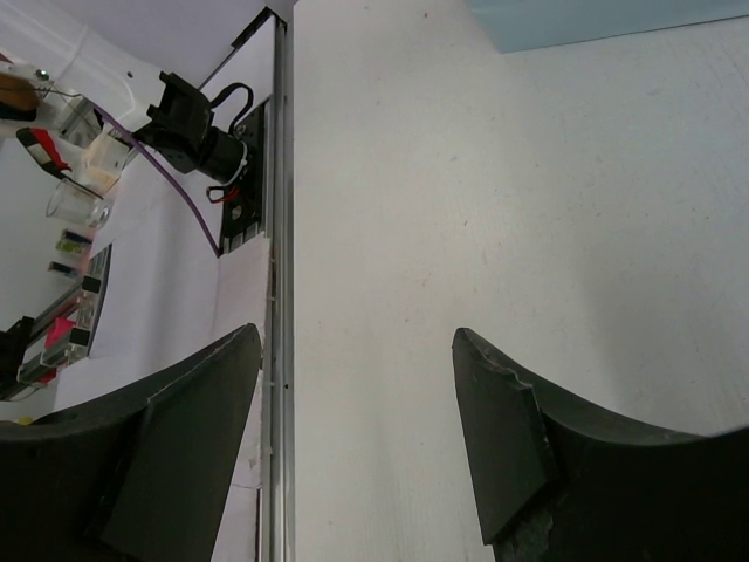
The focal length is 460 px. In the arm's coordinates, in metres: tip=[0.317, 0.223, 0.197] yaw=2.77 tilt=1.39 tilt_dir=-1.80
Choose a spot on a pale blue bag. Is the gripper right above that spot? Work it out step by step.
Pale blue bag: pixel (585, 18)
Going straight down, the gripper lands at: (543, 418)
Offset right in the picture ≈ 0.083 m
Offset up in the picture ≈ 0.263 m
Picture right, in the arm's axes = (cos(yaw), sin(yaw)) = (cos(2.77), sin(2.77)) = (-0.932, 0.363)
Picture up, in the arm's axes = (-sin(yaw), cos(yaw)) = (-0.363, -0.932)
Move = offset right × picture right + offset up × picture up = 0.083 × (-0.932, 0.363) + 0.263 × (-0.363, -0.932) = (-0.173, -0.215) m
New position = tip + move = (0.317, 0.223) + (-0.173, -0.215) = (0.144, 0.008) m
Distance to move = √((-0.173)² + (-0.215)²) = 0.276 m
Lined up (within 0.02 m)? 0.276 ≥ 0.02, so no
